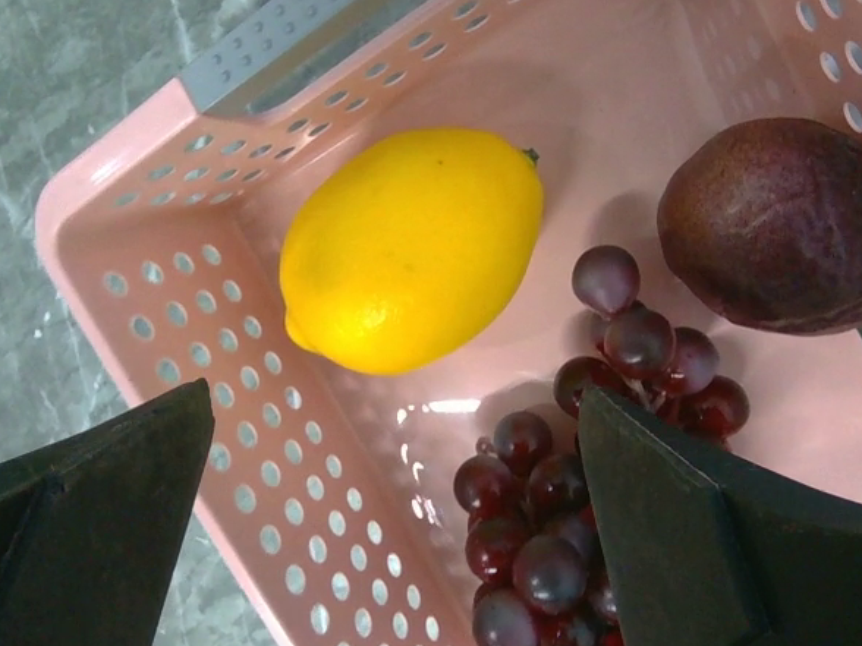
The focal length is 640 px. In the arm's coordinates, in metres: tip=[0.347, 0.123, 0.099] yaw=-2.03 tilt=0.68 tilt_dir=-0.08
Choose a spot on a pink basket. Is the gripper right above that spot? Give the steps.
Pink basket: pixel (604, 65)
Spot straight below the gripper: (434, 357)
Error right in the image: about 0.040 m
Error up in the image: about 0.084 m
Image right, in the arm's axes = (cos(yaw), sin(yaw)) = (cos(-2.03), sin(-2.03)) = (-0.443, -0.896)
Image up, in the arm's axes = (-sin(yaw), cos(yaw)) = (0.896, -0.443)
Move = error right * image right + error up * image up = 0.040 * (-0.443, -0.896) + 0.084 * (0.896, -0.443) = (0.058, -0.073) m
New position = tip + move = (0.347, 0.123) + (0.058, -0.073) = (0.405, 0.050) m
Length of the move = sqrt(0.058^2 + (-0.073)^2) = 0.093 m
Lined up (within 0.02 m)? 0.093 >= 0.02, so no
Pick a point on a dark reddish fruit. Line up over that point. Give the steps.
Dark reddish fruit: pixel (497, 538)
Spot straight below the gripper: (434, 357)
Error right in the image: about 0.019 m
Error up in the image: about -0.055 m
Image right, in the arm's axes = (cos(yaw), sin(yaw)) = (cos(-2.03), sin(-2.03)) = (-0.443, -0.896)
Image up, in the arm's axes = (-sin(yaw), cos(yaw)) = (0.896, -0.443)
Move = error right * image right + error up * image up = 0.019 * (-0.443, -0.896) + (-0.055) * (0.896, -0.443) = (-0.058, 0.007) m
New position = tip + move = (0.347, 0.123) + (-0.058, 0.007) = (0.289, 0.130) m
Length of the move = sqrt((-0.058)^2 + 0.007^2) = 0.058 m
Lined up already (within 0.02 m)? 0.058 >= 0.02, so no
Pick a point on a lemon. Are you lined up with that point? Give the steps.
Lemon: pixel (411, 238)
Spot straight below the gripper: (434, 357)
Error right in the image: about -0.005 m
Error up in the image: about 0.034 m
Image right, in the arm's axes = (cos(yaw), sin(yaw)) = (cos(-2.03), sin(-2.03)) = (-0.443, -0.896)
Image up, in the arm's axes = (-sin(yaw), cos(yaw)) = (0.896, -0.443)
Move = error right * image right + error up * image up = -0.005 * (-0.443, -0.896) + 0.034 * (0.896, -0.443) = (0.033, -0.011) m
New position = tip + move = (0.347, 0.123) + (0.033, -0.011) = (0.380, 0.112) m
Length of the move = sqrt(0.033^2 + (-0.011)^2) = 0.035 m
Lined up (within 0.02 m)? 0.035 >= 0.02, so no
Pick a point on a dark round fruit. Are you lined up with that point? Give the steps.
Dark round fruit: pixel (549, 567)
Spot straight below the gripper: (434, 357)
Error right in the image: about 0.036 m
Error up in the image: about -0.052 m
Image right, in the arm's axes = (cos(yaw), sin(yaw)) = (cos(-2.03), sin(-2.03)) = (-0.443, -0.896)
Image up, in the arm's axes = (-sin(yaw), cos(yaw)) = (0.896, -0.443)
Move = error right * image right + error up * image up = 0.036 * (-0.443, -0.896) + (-0.052) * (0.896, -0.443) = (-0.063, -0.009) m
New position = tip + move = (0.347, 0.123) + (-0.063, -0.009) = (0.284, 0.114) m
Length of the move = sqrt((-0.063)^2 + (-0.009)^2) = 0.064 m
Lined up (within 0.02 m)? 0.064 >= 0.02, so no
